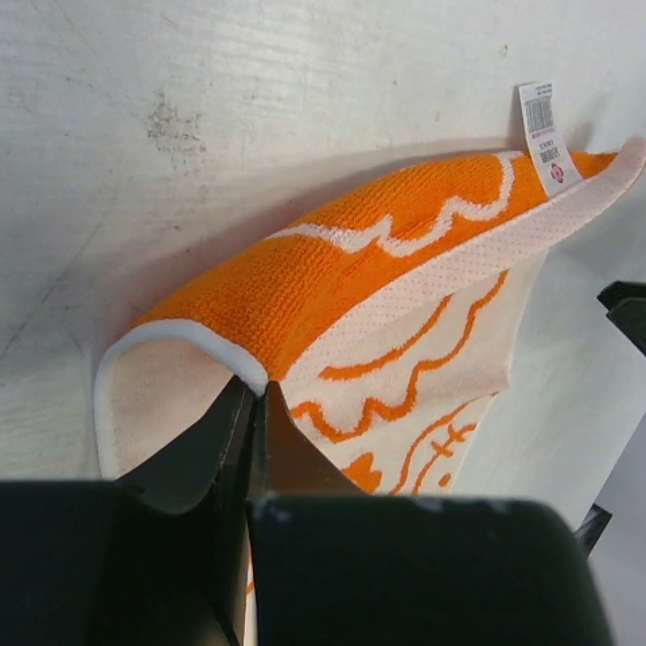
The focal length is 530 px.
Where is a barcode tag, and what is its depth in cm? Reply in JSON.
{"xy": [552, 160], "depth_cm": 23.5}
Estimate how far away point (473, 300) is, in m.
0.267
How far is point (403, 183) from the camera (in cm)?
18.7
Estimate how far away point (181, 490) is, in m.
0.072
